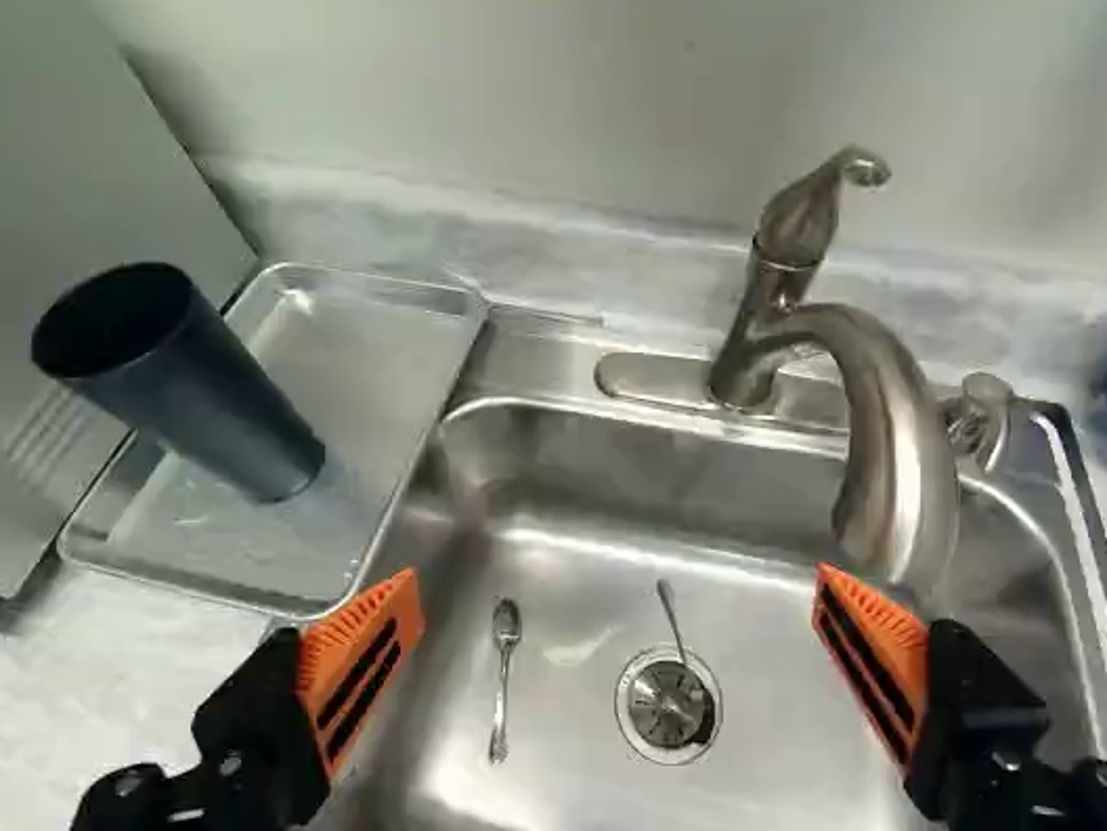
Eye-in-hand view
Would the dark cup seen at <185, 382> make it through a 20cm-wide passage?
Yes.
Looking at this photo, is the spoon seen at <502, 674> or the dark cup seen at <185, 382> farther from where the picture was taken?
The spoon.
Depth to the faucet seen at <898, 433>, please.
21cm.
Let me know the depth of the metal tray seen at <374, 317>.
50cm.
The sink seen at <571, 813> — depth?
48cm.
